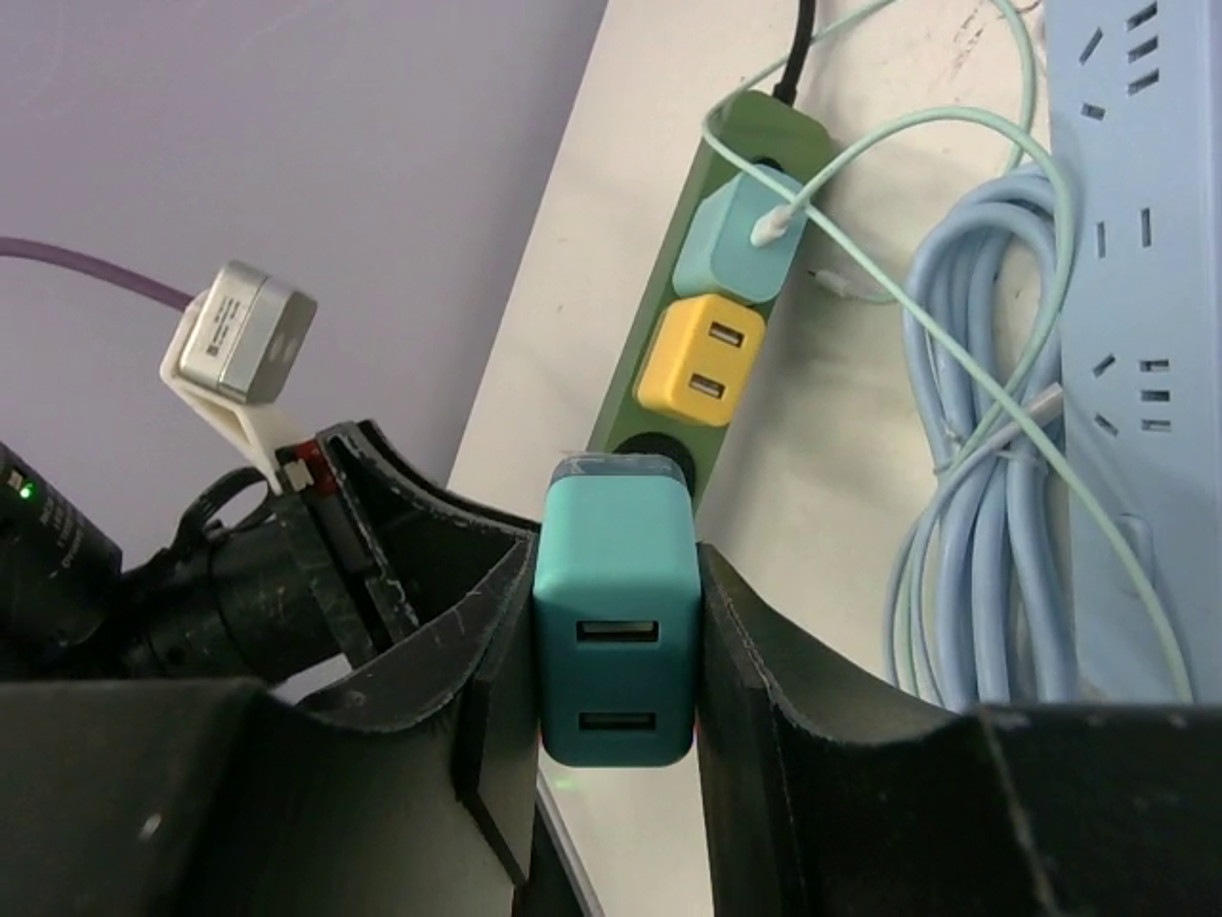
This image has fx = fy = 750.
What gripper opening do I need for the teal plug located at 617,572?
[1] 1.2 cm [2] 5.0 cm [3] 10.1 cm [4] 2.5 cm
[4] 2.5 cm
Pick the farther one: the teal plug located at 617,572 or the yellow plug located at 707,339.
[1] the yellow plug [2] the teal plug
[1] the yellow plug
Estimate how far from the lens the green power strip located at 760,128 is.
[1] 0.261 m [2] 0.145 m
[1] 0.261 m
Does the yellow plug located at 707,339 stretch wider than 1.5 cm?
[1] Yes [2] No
[1] Yes
